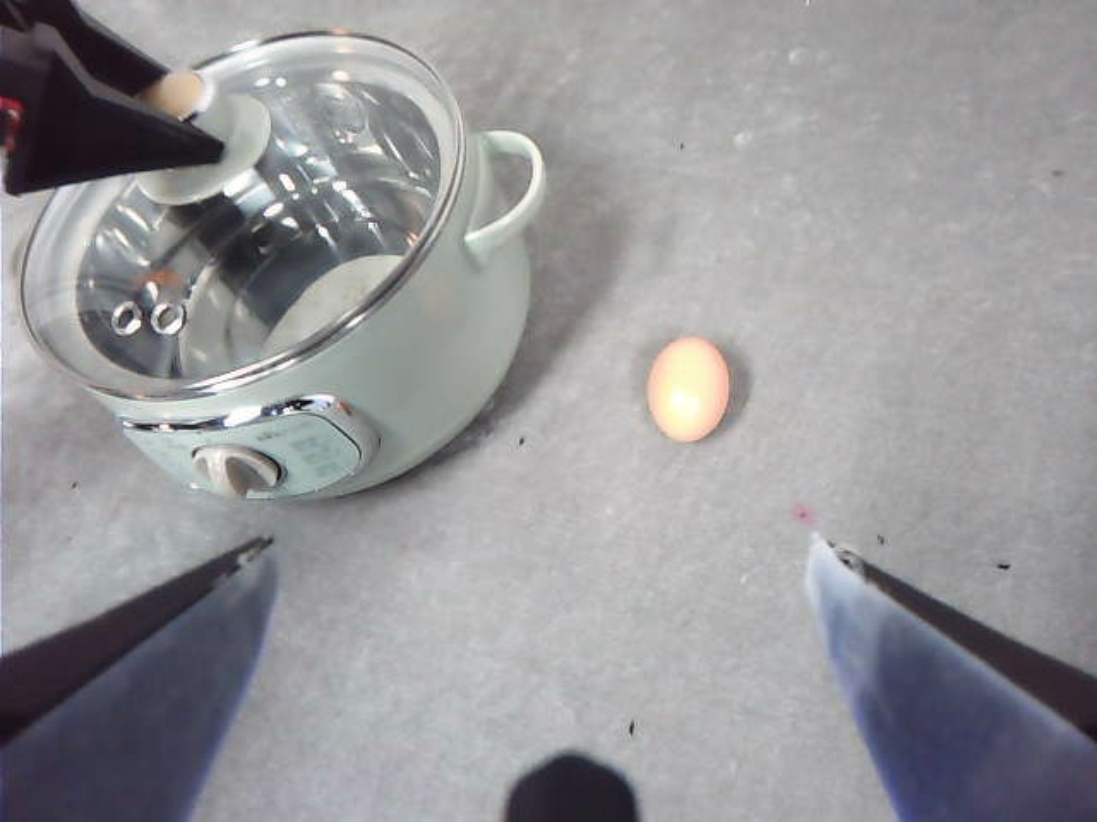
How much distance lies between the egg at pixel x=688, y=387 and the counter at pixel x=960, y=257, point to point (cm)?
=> around 17.8 cm
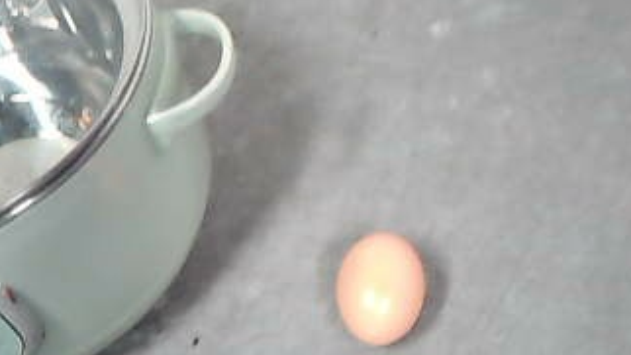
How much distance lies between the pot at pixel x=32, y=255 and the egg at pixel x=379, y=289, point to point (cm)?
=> around 16.0 cm
